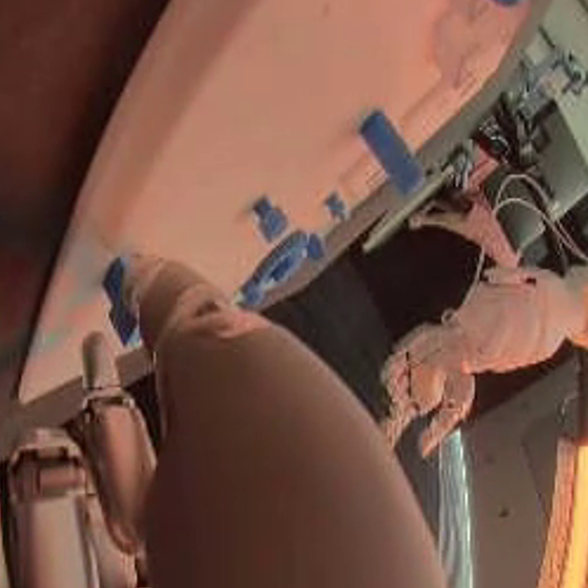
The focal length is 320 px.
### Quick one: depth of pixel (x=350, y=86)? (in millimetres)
Around 122 millimetres.

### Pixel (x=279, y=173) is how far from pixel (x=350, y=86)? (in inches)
Around 1.7 inches.

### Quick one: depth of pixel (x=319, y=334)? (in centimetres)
Around 163.3 centimetres.

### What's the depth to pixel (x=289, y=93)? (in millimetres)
Around 97 millimetres.

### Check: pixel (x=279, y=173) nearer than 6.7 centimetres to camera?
No.

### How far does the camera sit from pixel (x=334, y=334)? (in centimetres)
Around 177.8 centimetres.

